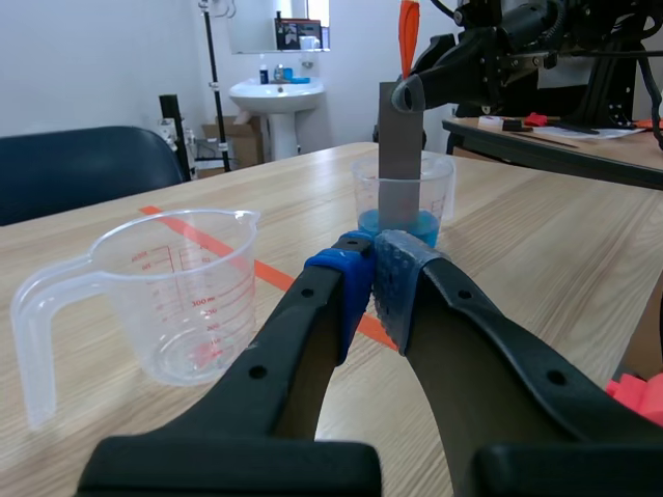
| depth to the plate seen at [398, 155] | 0.35 metres. |
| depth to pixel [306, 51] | 2.55 metres. |
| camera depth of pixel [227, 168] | 1.89 metres. |
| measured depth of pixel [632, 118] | 1.10 metres. |
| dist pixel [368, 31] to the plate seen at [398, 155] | 2.16 metres. |
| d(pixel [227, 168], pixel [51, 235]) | 1.47 metres. |
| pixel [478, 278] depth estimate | 0.36 metres. |
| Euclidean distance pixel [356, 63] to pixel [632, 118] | 1.55 metres. |
